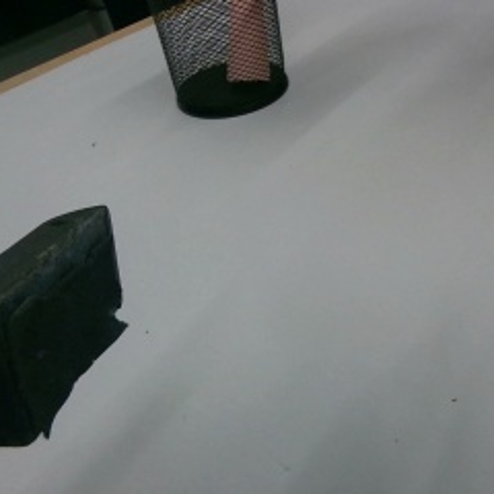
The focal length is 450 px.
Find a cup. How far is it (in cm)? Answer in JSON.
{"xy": [221, 56], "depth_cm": 30.0}
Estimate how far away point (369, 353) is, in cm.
15.4
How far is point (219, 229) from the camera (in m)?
0.216
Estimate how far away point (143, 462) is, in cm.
13.6
